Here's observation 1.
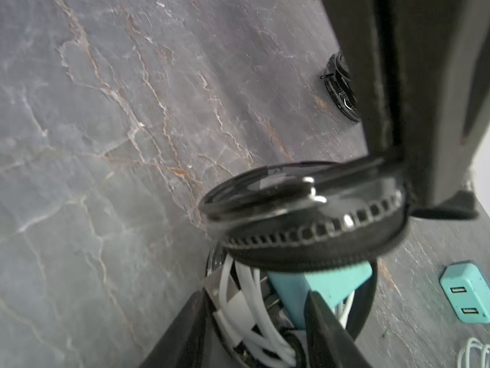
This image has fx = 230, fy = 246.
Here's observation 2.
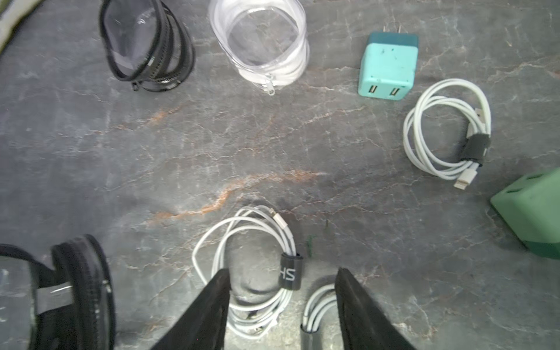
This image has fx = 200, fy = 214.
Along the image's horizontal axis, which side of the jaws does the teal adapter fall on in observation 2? right
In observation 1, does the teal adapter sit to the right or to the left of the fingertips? right
